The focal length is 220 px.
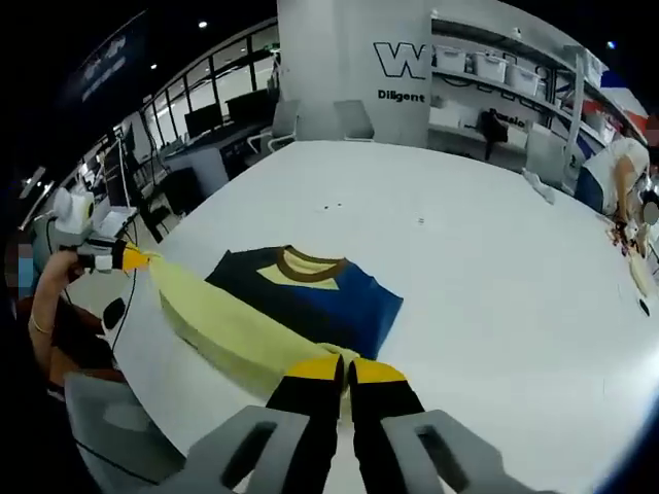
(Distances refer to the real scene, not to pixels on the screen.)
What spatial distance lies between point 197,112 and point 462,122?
3.023 m

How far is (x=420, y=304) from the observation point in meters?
0.317

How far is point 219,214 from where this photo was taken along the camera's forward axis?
22.16 inches

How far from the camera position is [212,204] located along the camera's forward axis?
0.618 m

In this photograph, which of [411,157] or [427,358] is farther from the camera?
[411,157]

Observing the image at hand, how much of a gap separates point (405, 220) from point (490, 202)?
1.024 ft

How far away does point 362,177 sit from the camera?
0.636 meters

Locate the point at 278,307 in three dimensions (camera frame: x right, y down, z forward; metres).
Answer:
(-0.100, 0.077, 0.328)

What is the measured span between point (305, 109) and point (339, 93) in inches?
17.58

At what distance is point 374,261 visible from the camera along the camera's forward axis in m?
0.387

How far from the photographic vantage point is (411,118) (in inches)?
79.17

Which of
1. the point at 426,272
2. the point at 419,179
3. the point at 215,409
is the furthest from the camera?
the point at 419,179

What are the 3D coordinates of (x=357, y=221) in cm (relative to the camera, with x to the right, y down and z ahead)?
(3.5, -8.1, 47.5)

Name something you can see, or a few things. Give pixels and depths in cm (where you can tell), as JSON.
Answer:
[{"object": "yellow hem", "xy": [221, 324]}, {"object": "table", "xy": [494, 268], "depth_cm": 35.0}]

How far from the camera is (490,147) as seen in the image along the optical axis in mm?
1382

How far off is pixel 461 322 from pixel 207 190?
262.8cm

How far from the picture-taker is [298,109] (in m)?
1.640

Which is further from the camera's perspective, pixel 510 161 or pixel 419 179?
pixel 510 161
